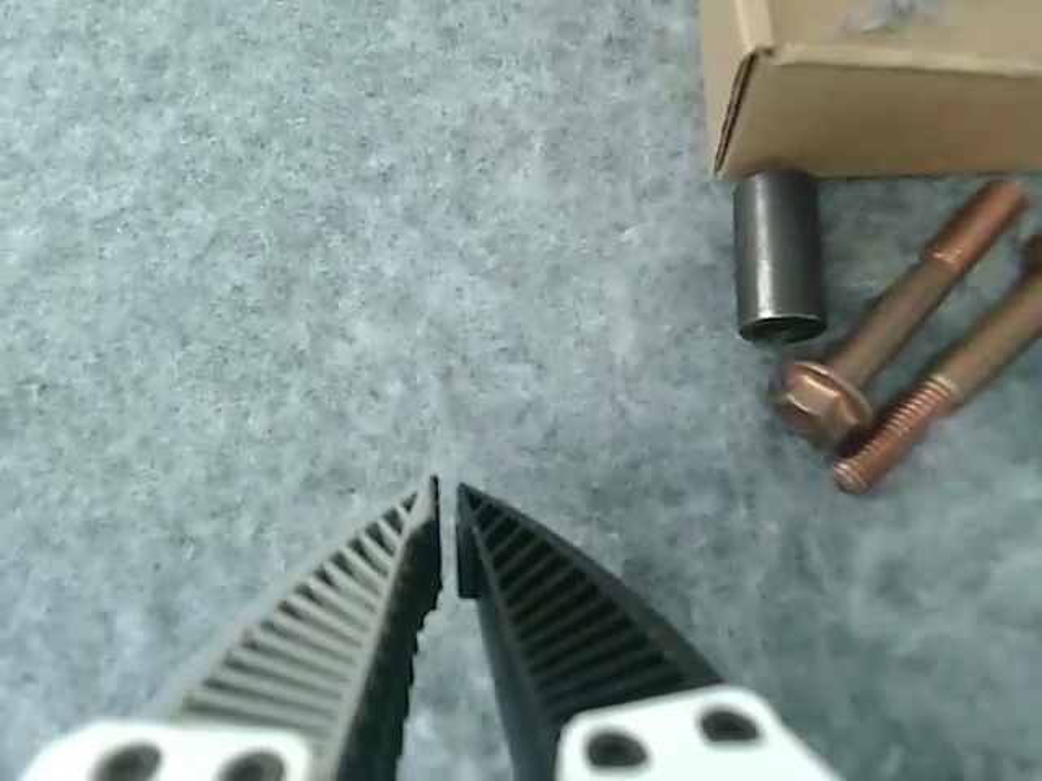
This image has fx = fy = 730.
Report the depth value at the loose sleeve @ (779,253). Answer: Approx. 15.2 centimetres
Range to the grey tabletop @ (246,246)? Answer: Approx. 18.0 centimetres
